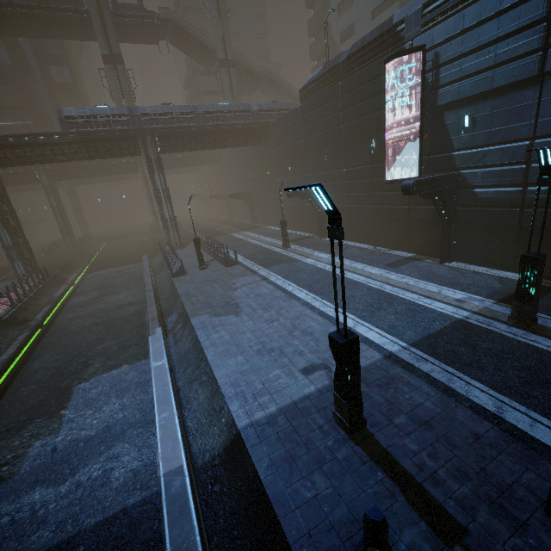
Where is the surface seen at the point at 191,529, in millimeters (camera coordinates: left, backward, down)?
(1637, -5371, 4960)

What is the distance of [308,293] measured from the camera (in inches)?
573

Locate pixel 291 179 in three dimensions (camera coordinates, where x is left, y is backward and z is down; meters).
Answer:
(-1.72, -29.78, -10.38)

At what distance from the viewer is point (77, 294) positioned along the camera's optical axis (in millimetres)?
23906

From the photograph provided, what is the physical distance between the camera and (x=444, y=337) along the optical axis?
31.0 ft

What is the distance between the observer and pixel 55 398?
10898 mm

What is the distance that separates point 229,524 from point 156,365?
6443 millimetres

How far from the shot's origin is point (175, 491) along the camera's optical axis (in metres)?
6.12

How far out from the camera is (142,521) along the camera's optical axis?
6.30 metres

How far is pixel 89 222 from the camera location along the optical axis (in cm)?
7500

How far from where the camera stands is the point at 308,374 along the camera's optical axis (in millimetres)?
8602

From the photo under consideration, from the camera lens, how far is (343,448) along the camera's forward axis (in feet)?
20.2

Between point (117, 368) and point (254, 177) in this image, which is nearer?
point (117, 368)

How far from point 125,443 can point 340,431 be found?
21.5 feet

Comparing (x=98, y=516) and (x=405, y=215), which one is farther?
(x=405, y=215)

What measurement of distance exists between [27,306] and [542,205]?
101 ft

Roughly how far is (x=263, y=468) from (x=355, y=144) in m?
21.2

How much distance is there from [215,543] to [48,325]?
1820 cm

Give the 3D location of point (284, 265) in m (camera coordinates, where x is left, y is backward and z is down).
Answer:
(-0.65, -19.80, -0.71)

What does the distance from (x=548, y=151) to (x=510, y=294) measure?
6.24 metres

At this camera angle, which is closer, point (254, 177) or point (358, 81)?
point (358, 81)

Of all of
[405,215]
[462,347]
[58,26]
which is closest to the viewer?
[462,347]

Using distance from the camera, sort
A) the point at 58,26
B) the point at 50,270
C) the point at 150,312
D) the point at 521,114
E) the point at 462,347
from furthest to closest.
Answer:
the point at 58,26, the point at 50,270, the point at 150,312, the point at 521,114, the point at 462,347
